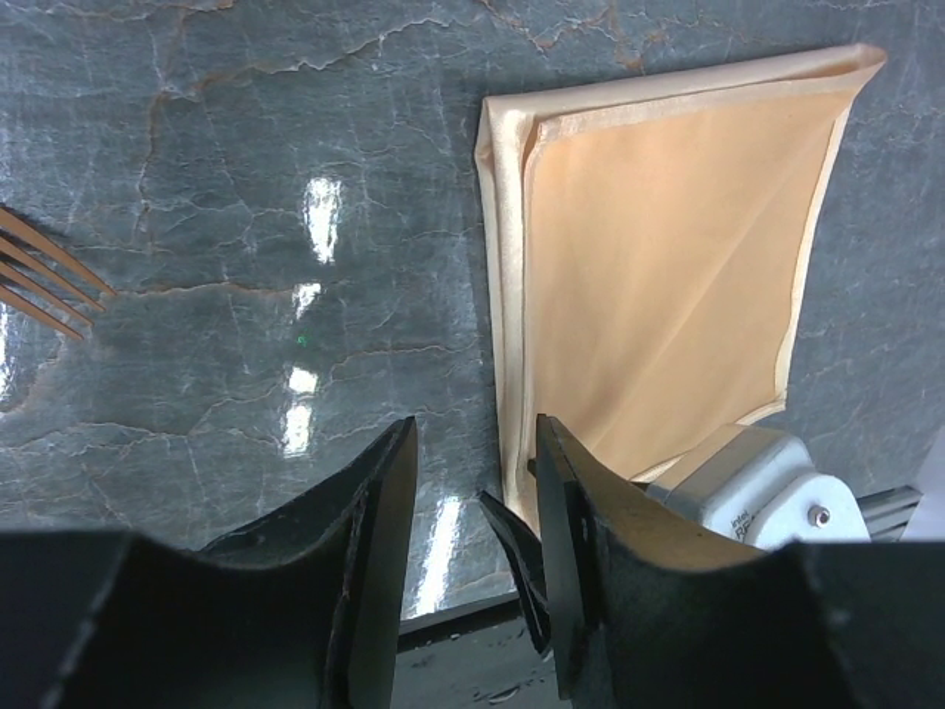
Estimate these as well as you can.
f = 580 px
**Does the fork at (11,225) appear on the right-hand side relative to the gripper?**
No

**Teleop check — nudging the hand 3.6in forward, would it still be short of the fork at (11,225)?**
No

